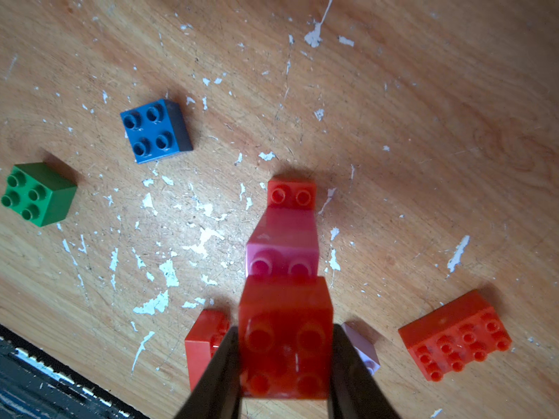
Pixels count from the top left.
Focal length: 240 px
Once the photo is flipped left to right, which side of the frame holds the red studded plastic brick at (451, 338), left or right?
Left.
Suppose a robot labels objects in order along a horizontal pass, and the blue brick at (153, 123) gets an earlier label than the green brick at (39, 194). Did it start at the left or right?
Right.
Splitting the image down the middle and listing items per half, on which half's list, left or right, does the green brick at (39, 194) appear?
Left.
If a waterline drawn on the image rose steadily from its bottom edge, which of the blue brick at (153, 123) or the red studded plastic brick at (451, 338) would it reach last?
The blue brick.
Seen from the camera, does reaching the red studded plastic brick at (451, 338) from its left put the hand between the blue brick at (153, 123) and the red studded plastic brick at (451, 338)?
Yes.
